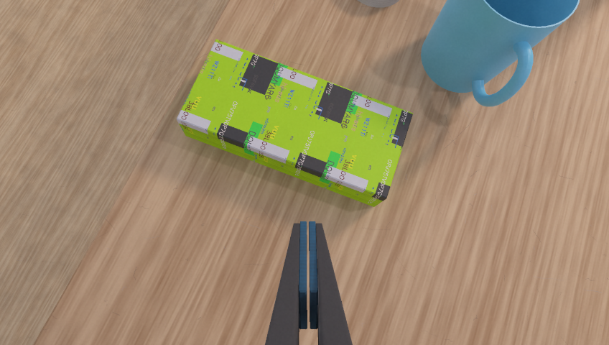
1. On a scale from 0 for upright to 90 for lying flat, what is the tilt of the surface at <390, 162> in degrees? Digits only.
90
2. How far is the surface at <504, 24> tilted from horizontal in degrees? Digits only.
90
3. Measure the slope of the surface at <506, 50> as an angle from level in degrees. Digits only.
88
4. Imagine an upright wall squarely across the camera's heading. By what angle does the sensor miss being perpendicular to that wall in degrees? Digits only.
16
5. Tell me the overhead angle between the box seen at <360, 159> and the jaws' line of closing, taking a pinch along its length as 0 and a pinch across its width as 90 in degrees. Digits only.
20
